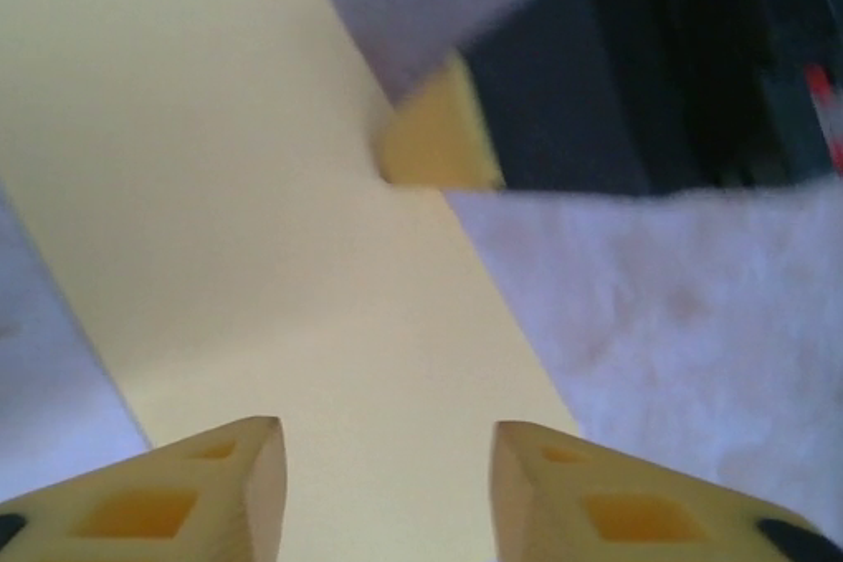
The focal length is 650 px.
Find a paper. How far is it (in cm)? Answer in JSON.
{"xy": [167, 98], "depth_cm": 17.9}
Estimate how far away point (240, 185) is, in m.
0.186
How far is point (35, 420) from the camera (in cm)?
14.9
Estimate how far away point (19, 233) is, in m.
0.154
